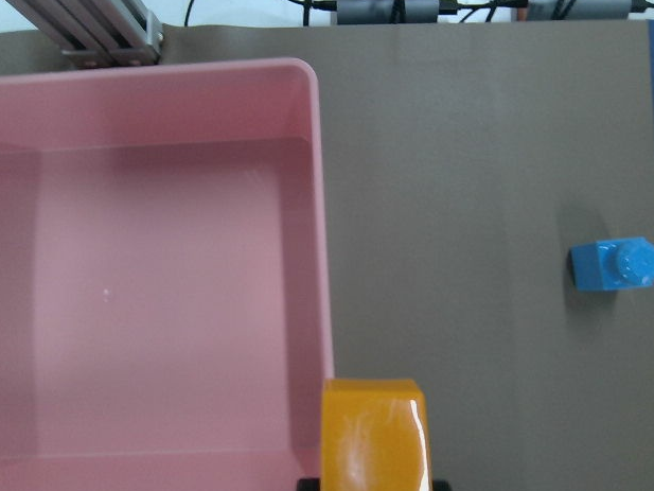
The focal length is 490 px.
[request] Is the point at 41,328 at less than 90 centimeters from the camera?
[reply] yes
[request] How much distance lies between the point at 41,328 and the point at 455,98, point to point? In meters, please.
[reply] 0.345 meters
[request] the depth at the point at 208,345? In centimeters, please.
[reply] 34.8 centimeters
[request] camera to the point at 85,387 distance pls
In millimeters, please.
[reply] 349 millimeters
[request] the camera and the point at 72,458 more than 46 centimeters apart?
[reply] no
